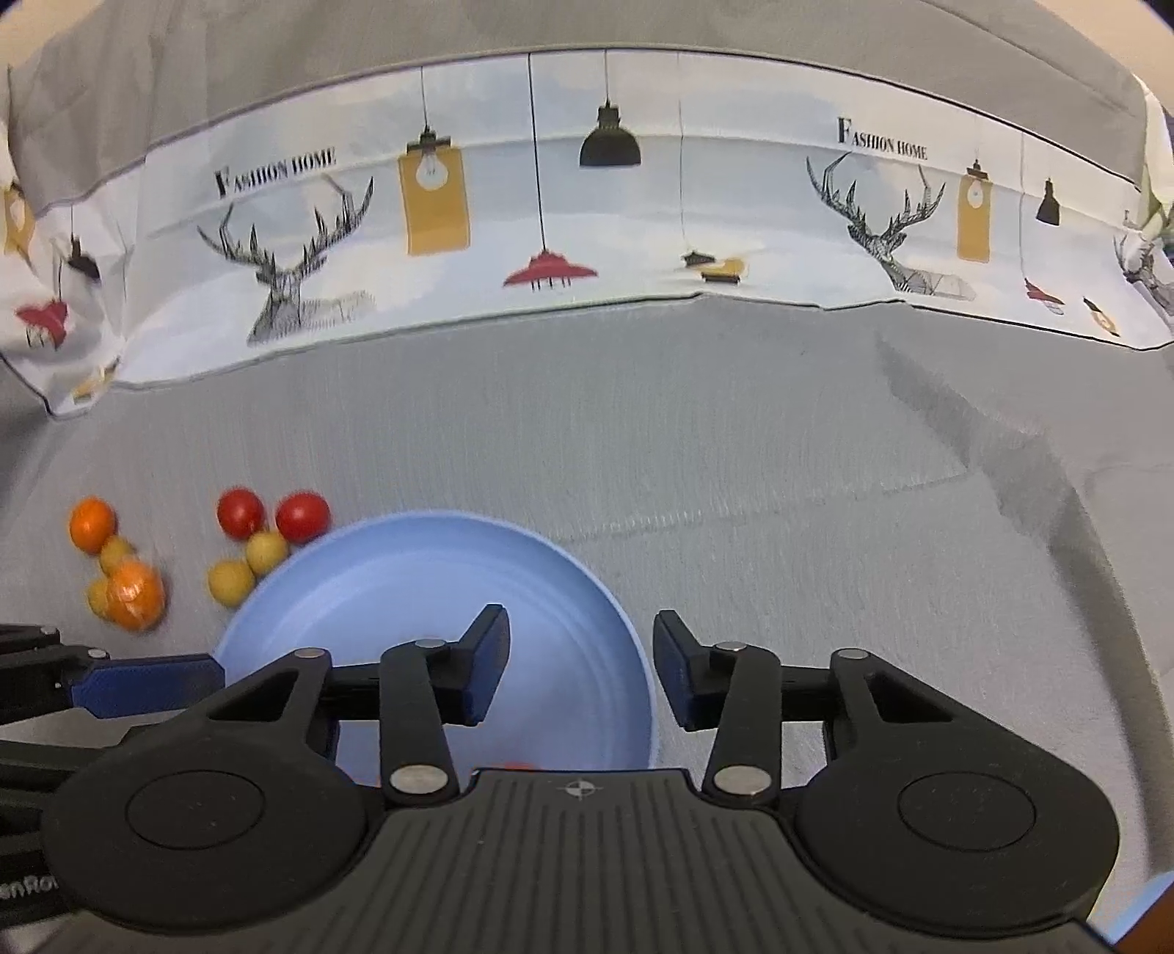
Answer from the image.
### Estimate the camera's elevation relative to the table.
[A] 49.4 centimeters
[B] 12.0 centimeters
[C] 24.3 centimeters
C

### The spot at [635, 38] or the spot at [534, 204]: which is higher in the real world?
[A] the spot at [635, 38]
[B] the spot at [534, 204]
A

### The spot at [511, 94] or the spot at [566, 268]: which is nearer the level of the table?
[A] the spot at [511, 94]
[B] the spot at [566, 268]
B

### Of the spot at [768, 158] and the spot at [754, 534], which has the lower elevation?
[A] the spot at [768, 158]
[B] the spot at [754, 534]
B

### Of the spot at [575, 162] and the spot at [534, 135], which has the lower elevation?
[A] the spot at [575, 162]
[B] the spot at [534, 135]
A

